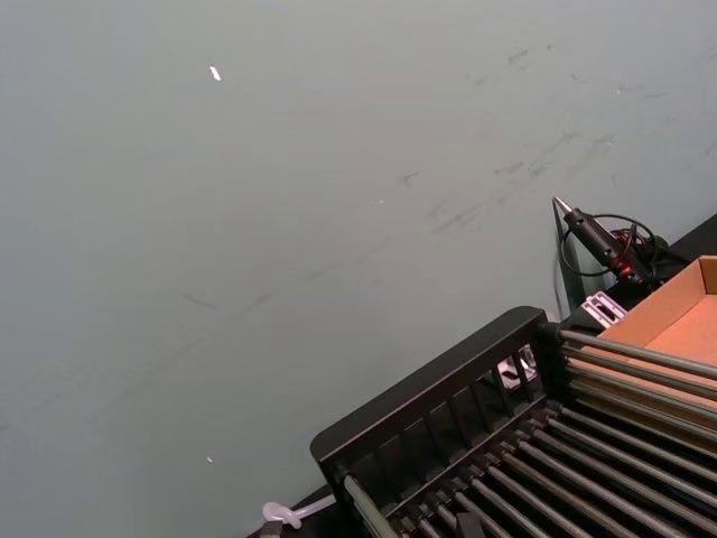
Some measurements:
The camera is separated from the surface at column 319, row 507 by 0.418 m.
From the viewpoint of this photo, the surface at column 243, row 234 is 0.384 m away.
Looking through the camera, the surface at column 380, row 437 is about 0.342 m away.
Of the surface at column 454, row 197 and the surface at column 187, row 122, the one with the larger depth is the surface at column 454, row 197.
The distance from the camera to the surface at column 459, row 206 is 0.463 m.
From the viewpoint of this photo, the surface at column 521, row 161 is 0.486 m away.
